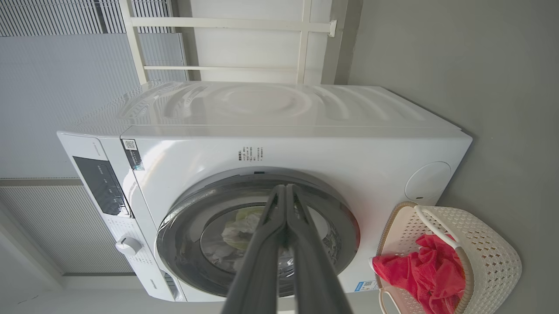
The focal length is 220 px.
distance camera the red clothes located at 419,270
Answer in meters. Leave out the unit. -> 0.418
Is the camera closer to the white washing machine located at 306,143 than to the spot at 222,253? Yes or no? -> yes
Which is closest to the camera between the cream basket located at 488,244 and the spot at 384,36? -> cream basket located at 488,244
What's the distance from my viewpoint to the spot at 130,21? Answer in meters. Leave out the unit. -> 0.822
